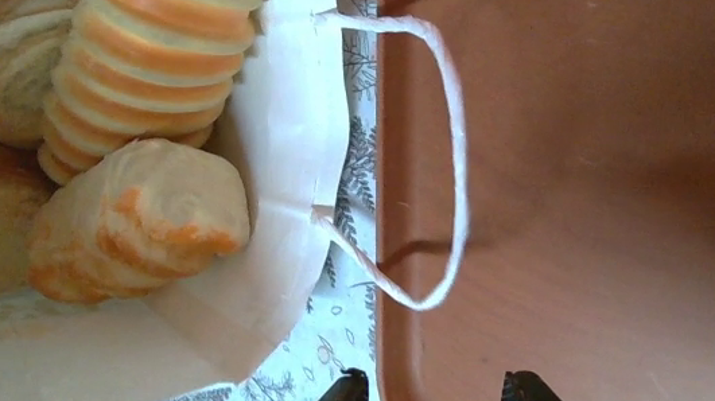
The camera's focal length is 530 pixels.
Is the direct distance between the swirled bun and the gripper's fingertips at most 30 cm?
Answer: Yes.
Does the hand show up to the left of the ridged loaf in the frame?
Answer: No.
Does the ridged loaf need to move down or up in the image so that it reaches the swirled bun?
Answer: Down.
